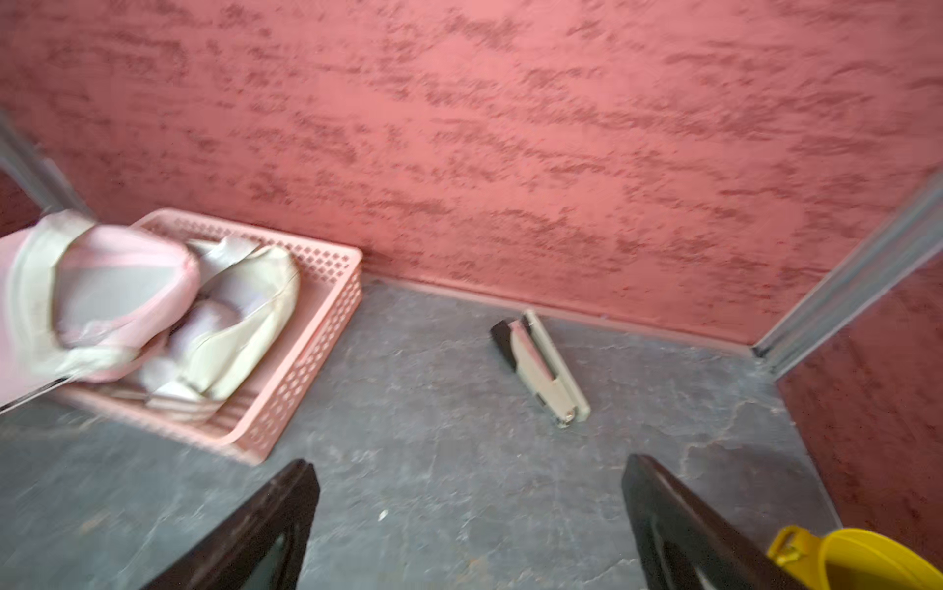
1. The stapler located at column 543, row 368 within 80 centimeters of the fingers' ends? True or false?
true
